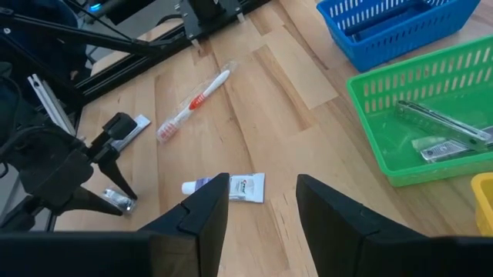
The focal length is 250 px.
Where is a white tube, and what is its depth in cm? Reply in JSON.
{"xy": [247, 184], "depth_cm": 28.9}
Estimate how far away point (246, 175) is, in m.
0.30
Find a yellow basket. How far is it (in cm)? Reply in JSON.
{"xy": [481, 181], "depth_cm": 16.5}
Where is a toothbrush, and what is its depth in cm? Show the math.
Pixel: (168, 128)
Edges: (158, 139), (227, 70)
Span in the image = √((227 − 158)² + (139 − 70)²) = 98 px
Actual span ≈ 15.9 cm
Distance from the camera = focal length × actual span ÷ span in the image = 250 × 15.9 ÷ 98 = 40.6 cm
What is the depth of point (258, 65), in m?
0.41
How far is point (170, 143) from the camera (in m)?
0.39
